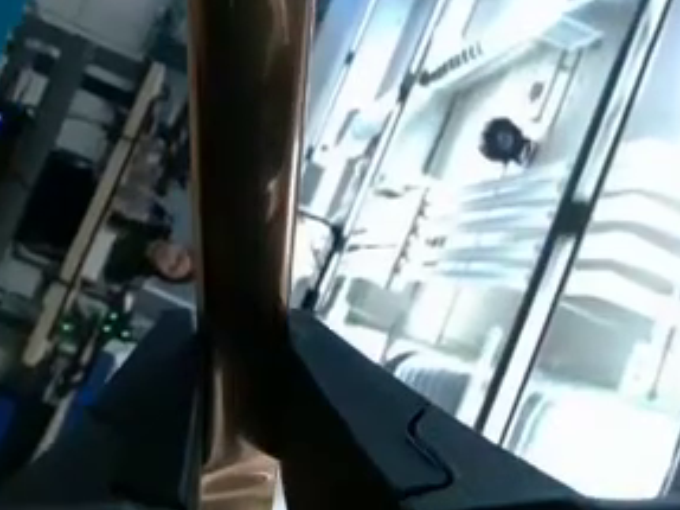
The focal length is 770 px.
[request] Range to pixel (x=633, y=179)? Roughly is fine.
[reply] 3.10 meters
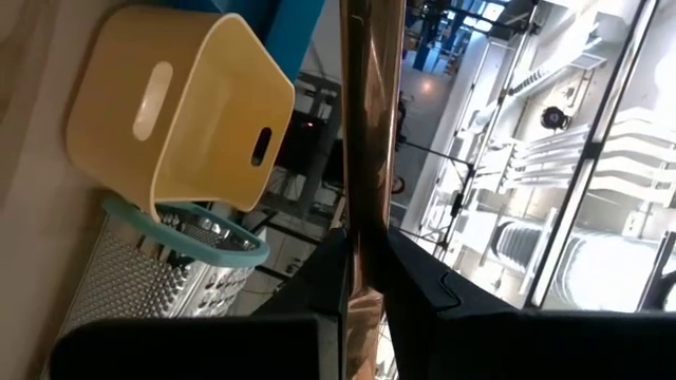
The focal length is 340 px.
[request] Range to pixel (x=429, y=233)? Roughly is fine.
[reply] 3.69 meters
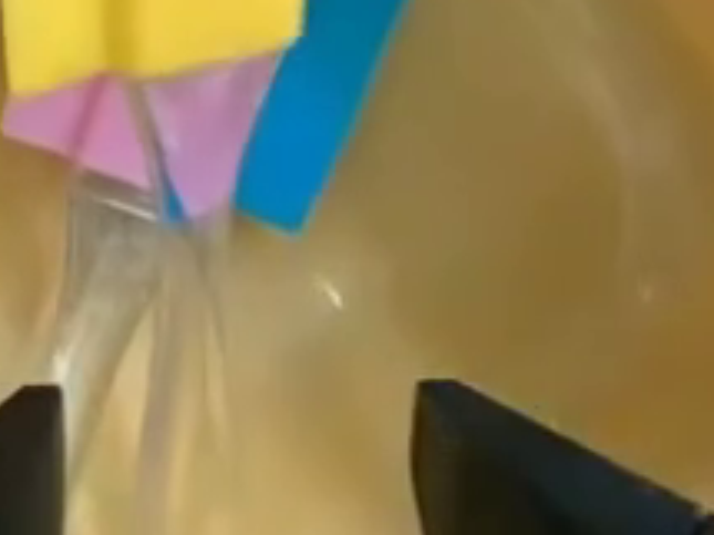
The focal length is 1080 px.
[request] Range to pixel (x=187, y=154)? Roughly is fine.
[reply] 0.15 meters
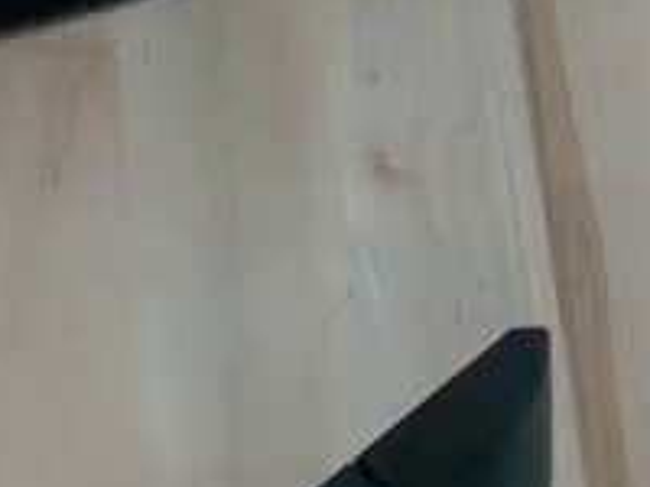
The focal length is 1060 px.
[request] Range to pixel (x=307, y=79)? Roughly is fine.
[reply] 0.24 meters
